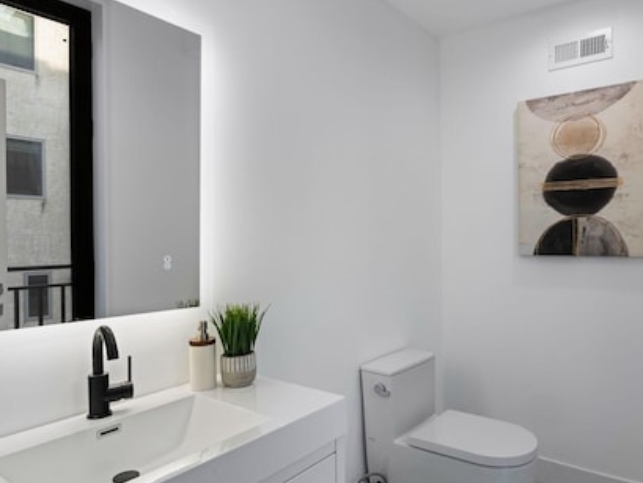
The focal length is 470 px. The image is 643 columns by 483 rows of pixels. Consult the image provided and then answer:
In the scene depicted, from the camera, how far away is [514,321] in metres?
2.43

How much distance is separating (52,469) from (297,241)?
1016 mm

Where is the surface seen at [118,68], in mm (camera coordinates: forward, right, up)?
(1437, -564, 493)

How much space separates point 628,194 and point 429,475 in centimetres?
154

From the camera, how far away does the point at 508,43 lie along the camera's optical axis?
2425mm

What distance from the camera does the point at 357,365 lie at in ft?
7.06

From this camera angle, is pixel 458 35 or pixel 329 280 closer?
pixel 329 280

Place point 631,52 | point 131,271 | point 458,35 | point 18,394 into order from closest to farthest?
point 18,394
point 131,271
point 631,52
point 458,35

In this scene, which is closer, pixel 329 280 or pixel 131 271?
pixel 131 271

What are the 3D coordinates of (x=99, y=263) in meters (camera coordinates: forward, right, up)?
(1.40, -0.59, -0.06)

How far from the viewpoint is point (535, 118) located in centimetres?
230

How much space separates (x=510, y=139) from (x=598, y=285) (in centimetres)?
89

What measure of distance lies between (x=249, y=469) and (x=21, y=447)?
49 cm

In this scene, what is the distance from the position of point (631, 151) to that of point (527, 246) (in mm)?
665

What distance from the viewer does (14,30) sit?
1248 mm

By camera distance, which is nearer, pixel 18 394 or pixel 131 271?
pixel 18 394

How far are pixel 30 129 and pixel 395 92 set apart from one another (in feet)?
5.37

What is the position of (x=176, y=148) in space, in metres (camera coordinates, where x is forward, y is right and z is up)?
(1.54, -0.44, 0.29)

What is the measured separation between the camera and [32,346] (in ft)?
4.13

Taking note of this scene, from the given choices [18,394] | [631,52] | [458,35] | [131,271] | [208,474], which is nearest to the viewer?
[208,474]

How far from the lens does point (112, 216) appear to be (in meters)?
1.44

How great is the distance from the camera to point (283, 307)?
71.9 inches

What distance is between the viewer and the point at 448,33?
2.66 metres
